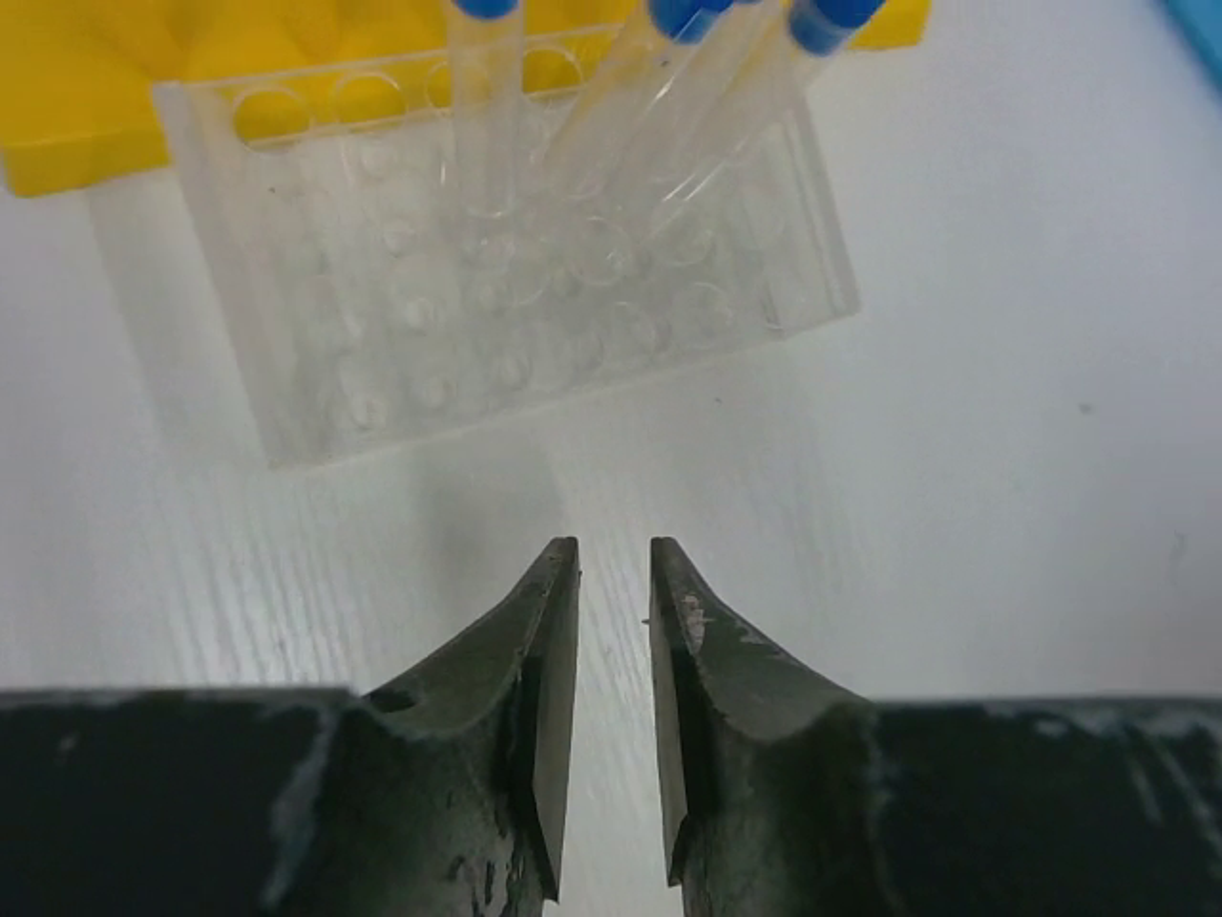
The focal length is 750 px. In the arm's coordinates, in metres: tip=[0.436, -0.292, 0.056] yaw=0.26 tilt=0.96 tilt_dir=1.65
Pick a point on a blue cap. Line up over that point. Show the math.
Blue cap: at (821, 27)
Going straight down, the gripper lands at: (574, 543)
Offset right in the image ≈ 0.029 m
Offset up in the image ≈ 0.091 m
Image right, in the arm's axes = (cos(yaw), sin(yaw)) = (cos(0.26), sin(0.26)) = (0.966, 0.257)
Image up, in the arm's axes = (-sin(yaw), cos(yaw)) = (-0.257, 0.966)
Move = offset right · image right + offset up · image up = 0.029 · (0.966, 0.257) + 0.091 · (-0.257, 0.966) = (0.005, 0.095) m
Goal = tip + move = (0.436, -0.292) + (0.005, 0.095) = (0.441, -0.197) m
Distance to move = √(0.005² + 0.095²) = 0.095 m
Lined up before the move (within 0.02 m)? 0.095 ≥ 0.02, so no
